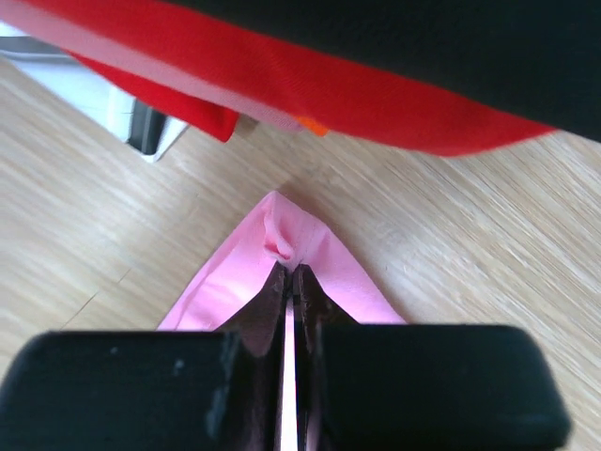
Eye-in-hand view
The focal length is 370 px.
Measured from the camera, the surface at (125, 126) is 14.9cm away.
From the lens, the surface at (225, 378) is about 3.3cm away.
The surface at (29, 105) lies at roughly 15.9cm from the camera.
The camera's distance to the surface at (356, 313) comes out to 17.8cm.
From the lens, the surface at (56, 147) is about 16.4cm away.
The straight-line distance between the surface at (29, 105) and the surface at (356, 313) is 17.4cm.
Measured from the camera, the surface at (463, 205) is 16.9cm away.
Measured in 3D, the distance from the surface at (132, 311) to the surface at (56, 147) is 8.6cm.
